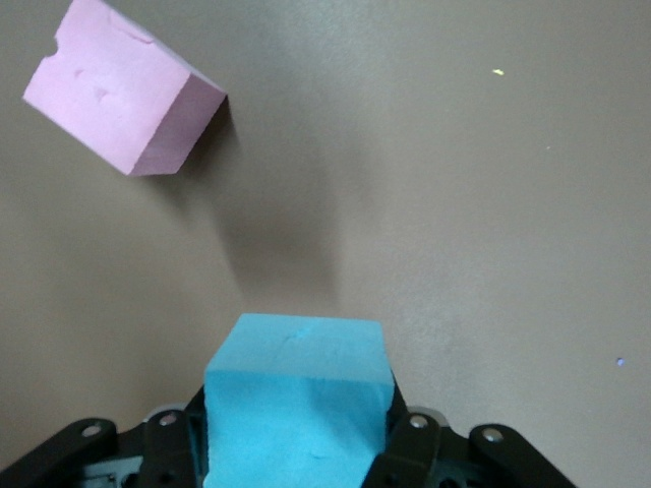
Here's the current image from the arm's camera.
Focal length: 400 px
How far is the small light-blue foam cube at column 297, row 402 away from the pink foam cube at column 123, row 97?
[A] 0.163 m
[B] 0.112 m
A
please estimate depth for the small light-blue foam cube at column 297, row 402
[A] 0.064 m
[B] 0.120 m
[C] 0.034 m
[D] 0.018 m
B
Let me know whether the pink foam cube at column 123, row 97 is farther from the camera than 0.4 m.
[A] No
[B] Yes
A
The surface at column 23, row 148 further away than the surface at column 257, row 386?
[A] Yes
[B] No
A
